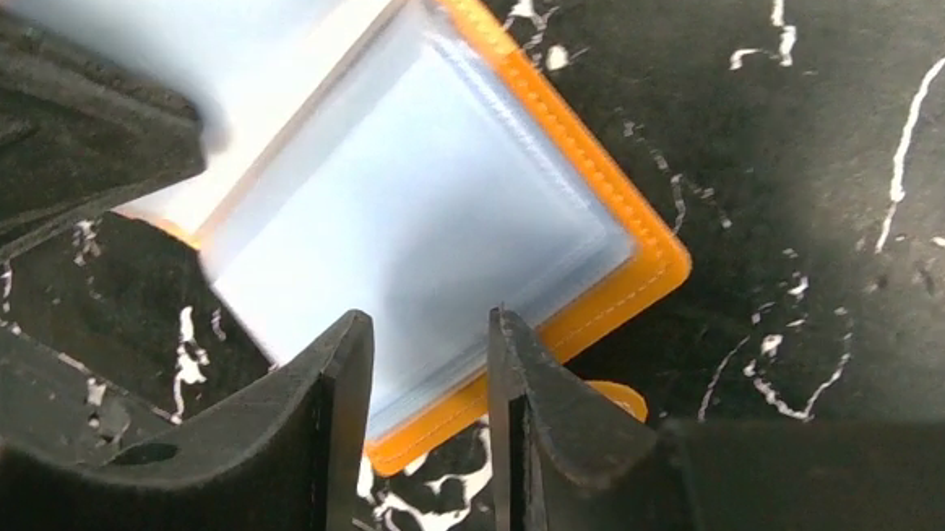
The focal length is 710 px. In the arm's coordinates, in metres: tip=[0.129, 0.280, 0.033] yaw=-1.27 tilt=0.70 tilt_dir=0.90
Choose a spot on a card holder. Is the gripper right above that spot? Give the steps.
Card holder: pixel (411, 195)
Going straight down, the gripper lands at: (447, 307)
Offset right in the picture ≈ -0.009 m
Offset up in the picture ≈ 0.025 m
Picture right, in the arm's axes = (cos(yaw), sin(yaw)) = (cos(-1.27), sin(-1.27)) = (0.296, -0.955)
Picture up, in the arm's axes = (-sin(yaw), cos(yaw)) = (0.955, 0.296)
Move = offset right · picture right + offset up · picture up = -0.009 · (0.296, -0.955) + 0.025 · (0.955, 0.296) = (0.021, 0.016) m
Goal = tip + move = (0.129, 0.280) + (0.021, 0.016) = (0.150, 0.296) m
Length of the move = √(0.021² + 0.016²) = 0.026 m
Lined up (within 0.02 m)? 0.026 ≥ 0.02, so no
